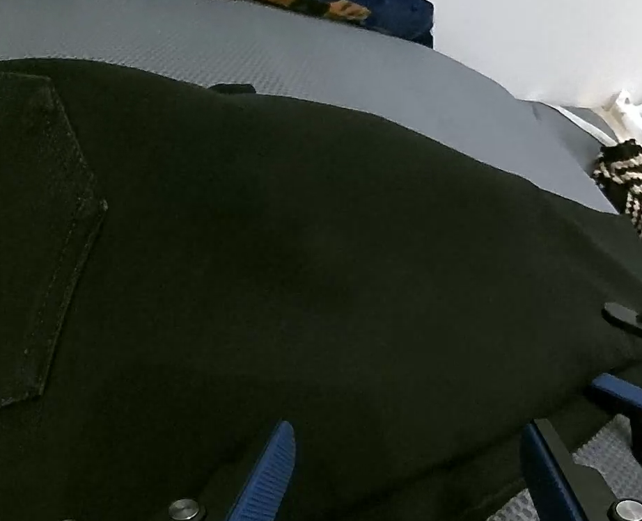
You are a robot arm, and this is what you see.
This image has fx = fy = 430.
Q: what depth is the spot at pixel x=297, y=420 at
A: 13.7 cm
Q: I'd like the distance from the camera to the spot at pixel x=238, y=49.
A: 33.6 cm
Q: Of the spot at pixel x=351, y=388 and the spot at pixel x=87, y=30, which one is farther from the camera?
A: the spot at pixel x=87, y=30
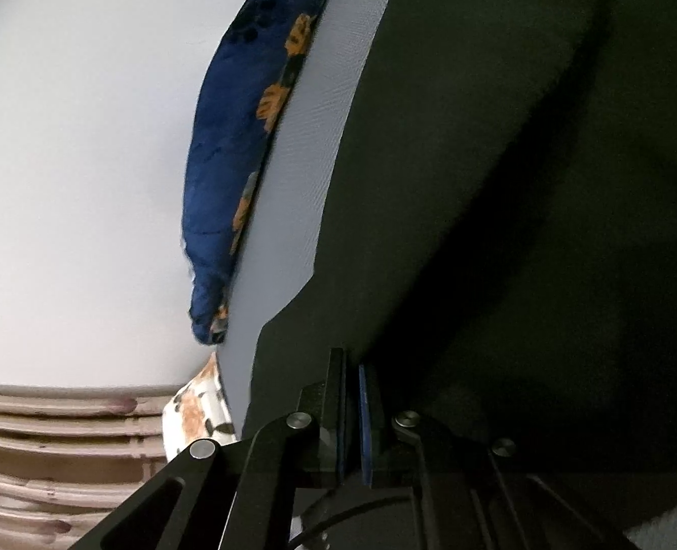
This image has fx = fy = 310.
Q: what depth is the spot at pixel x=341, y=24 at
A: 25.7 cm
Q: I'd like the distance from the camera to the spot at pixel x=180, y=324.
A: 82.5 cm
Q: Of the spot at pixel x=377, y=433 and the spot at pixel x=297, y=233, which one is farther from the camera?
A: the spot at pixel x=297, y=233
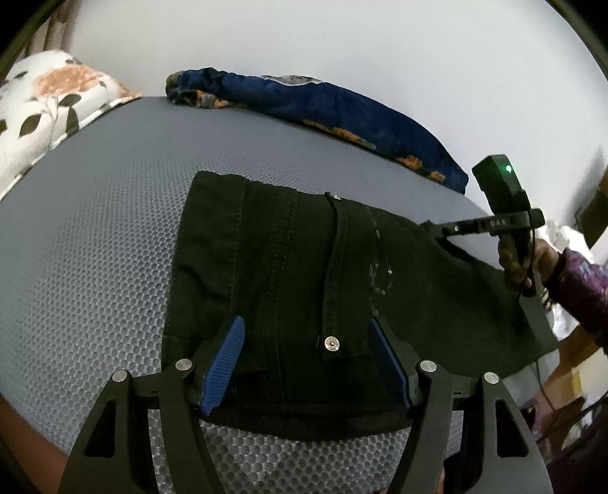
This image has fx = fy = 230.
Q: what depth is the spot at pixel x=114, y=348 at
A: 11.0 cm
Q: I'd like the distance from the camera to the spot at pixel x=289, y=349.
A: 13.3 cm
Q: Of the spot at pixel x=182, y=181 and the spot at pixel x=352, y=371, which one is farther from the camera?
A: the spot at pixel x=182, y=181
